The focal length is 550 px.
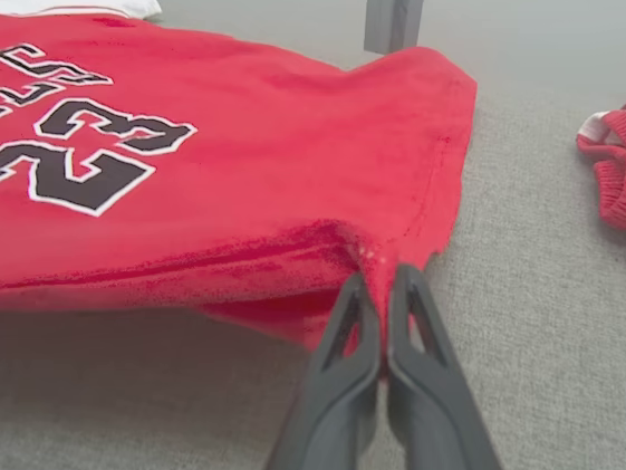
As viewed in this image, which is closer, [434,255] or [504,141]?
[434,255]

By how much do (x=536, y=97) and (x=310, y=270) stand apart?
31.8cm

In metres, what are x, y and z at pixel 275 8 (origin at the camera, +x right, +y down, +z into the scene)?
(-0.048, -0.292, 0.718)

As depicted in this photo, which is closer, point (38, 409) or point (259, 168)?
point (38, 409)

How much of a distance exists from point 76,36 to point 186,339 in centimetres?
24.5

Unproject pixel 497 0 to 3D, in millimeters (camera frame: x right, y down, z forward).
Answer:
(214, -274, 622)

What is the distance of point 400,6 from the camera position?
26.70 inches

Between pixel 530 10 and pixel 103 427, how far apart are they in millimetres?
625

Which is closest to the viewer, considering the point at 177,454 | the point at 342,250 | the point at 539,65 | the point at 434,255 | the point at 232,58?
the point at 342,250

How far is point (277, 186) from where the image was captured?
0.249 m

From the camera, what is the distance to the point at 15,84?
0.315 m

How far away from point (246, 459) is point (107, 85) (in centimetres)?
23.2

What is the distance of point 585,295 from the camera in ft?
0.729

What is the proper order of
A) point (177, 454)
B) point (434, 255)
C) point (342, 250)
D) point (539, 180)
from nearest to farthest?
1. point (342, 250)
2. point (177, 454)
3. point (434, 255)
4. point (539, 180)

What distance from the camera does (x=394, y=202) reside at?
0.808ft

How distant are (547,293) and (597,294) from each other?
0.023 m

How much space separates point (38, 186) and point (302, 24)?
21.44 inches

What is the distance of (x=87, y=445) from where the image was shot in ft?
0.585

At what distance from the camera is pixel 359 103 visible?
1.041ft

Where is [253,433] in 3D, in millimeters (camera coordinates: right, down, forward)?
(-19, 64, 180)

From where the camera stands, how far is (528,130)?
0.331 meters

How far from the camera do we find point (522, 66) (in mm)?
651

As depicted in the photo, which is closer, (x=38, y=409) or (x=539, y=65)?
(x=38, y=409)
